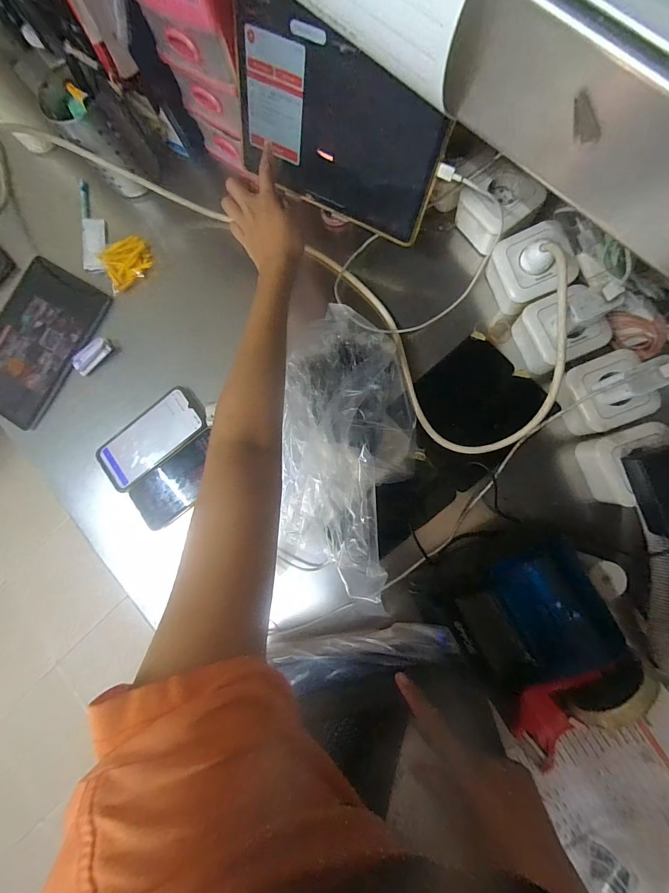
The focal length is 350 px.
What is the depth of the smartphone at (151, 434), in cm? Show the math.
Edges: (106, 475), (198, 401)
Actual size parallel to the image plane ≈ 17.8 cm
Apparent size = √((198 - 106)² + (475 - 401)²) = 118 px
Distance = focal length × actual size / apparent size = 350 × 17.8 / 118 = 52.8 cm
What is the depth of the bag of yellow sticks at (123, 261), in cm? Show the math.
Edges: (105, 273), (152, 253)
Actual size parallel to the image plane ≈ 8.4 cm
Apparent size = √((152 - 105)² + (273 - 253)²) = 51 px
Distance = focal length × actual size / apparent size = 350 × 8.4 / 51 = 57.6 cm
